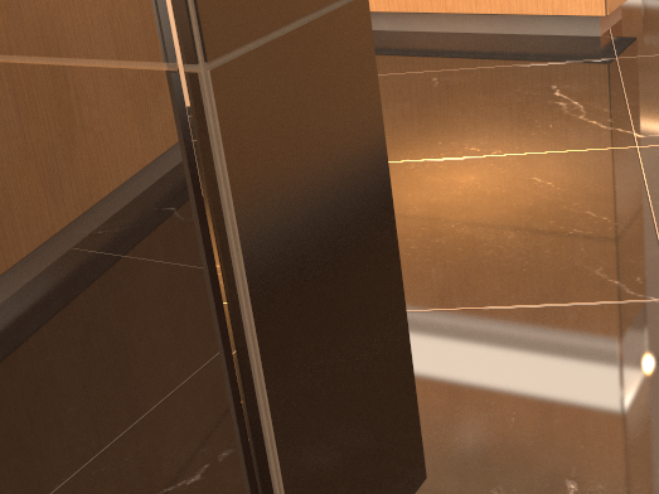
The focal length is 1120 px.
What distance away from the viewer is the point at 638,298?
2580 mm

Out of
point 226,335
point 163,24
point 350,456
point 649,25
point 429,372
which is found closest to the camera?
point 163,24

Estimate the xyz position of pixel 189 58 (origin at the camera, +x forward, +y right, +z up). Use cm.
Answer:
(135, -17, 23)

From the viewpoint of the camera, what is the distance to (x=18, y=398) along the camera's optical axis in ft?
3.61

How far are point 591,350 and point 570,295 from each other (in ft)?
0.85

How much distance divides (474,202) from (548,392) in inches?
40.3

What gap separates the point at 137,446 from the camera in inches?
51.2

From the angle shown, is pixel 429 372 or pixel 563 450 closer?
pixel 563 450

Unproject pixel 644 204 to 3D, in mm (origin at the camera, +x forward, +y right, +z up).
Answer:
(3039, 873, 115)

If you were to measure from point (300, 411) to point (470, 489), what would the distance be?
556 mm

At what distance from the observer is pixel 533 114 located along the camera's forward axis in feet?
12.6

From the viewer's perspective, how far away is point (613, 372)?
2.32 metres

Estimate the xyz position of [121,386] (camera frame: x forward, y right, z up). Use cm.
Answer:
(126, -23, -15)

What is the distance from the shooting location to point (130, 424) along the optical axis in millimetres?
1284

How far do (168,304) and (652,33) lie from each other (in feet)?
12.2

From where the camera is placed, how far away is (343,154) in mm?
1638

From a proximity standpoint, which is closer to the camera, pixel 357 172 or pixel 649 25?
pixel 357 172

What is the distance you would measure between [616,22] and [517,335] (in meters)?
2.72

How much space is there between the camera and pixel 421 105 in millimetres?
4094

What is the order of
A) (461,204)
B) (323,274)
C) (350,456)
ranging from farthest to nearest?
1. (461,204)
2. (350,456)
3. (323,274)

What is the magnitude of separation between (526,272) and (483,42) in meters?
2.23

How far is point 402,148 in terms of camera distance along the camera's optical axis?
12.2 ft

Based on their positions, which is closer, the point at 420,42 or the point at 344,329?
the point at 344,329
